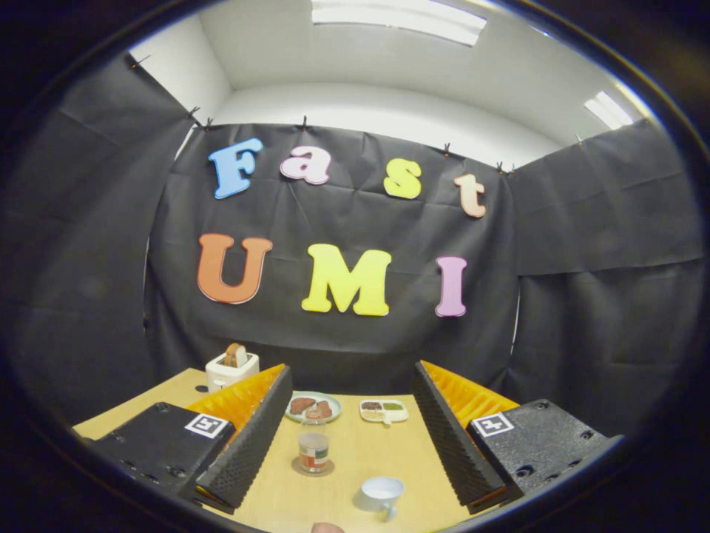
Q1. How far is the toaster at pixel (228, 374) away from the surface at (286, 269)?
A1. approximately 0.505 metres

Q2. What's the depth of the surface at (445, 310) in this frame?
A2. approximately 0.991 metres

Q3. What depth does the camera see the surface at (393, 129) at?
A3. approximately 1.153 metres

